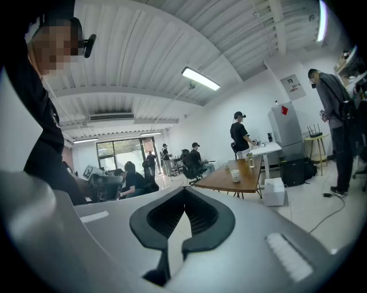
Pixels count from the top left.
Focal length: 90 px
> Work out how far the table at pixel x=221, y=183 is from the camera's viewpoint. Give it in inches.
30.6in
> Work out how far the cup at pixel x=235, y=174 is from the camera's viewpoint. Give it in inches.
26.9in
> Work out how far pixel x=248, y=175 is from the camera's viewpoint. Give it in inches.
27.9in
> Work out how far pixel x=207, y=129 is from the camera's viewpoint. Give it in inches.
130.5in
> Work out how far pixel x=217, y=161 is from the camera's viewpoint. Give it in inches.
115.3in
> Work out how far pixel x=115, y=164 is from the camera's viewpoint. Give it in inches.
151.9in
